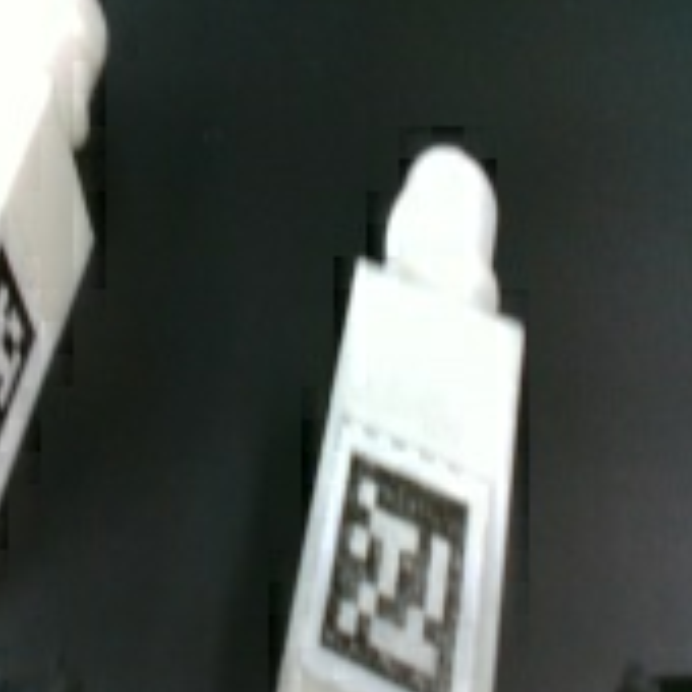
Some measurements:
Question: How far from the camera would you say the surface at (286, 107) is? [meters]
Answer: 0.169 meters

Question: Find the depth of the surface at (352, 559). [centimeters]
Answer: 9.9 centimeters

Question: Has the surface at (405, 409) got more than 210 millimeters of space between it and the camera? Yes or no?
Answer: no

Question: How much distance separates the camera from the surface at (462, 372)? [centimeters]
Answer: 11.1 centimeters

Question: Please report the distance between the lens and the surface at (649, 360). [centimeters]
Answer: 15.0 centimeters

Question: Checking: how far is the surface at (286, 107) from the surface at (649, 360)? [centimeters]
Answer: 9.4 centimeters

